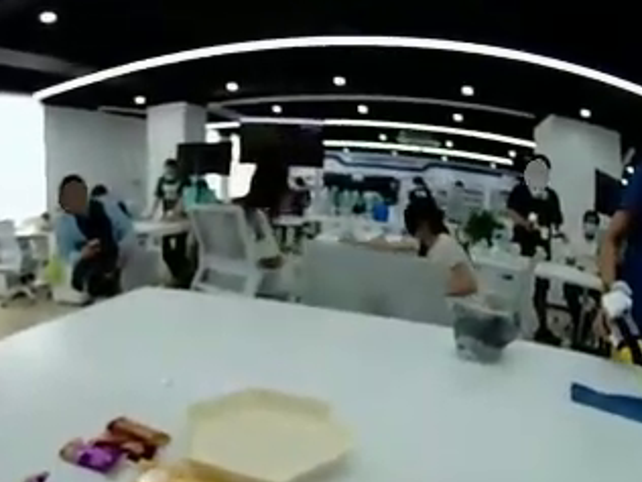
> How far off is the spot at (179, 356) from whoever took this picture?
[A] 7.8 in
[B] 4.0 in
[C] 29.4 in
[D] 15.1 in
[C]
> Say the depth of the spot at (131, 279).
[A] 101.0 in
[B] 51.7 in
[A]
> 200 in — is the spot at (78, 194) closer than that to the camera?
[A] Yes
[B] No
[A]
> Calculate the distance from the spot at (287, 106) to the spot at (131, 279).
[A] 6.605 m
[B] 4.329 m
[B]
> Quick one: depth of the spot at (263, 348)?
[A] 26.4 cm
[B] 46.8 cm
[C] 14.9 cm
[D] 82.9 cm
[D]
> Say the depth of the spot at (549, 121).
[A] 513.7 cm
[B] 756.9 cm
[A]
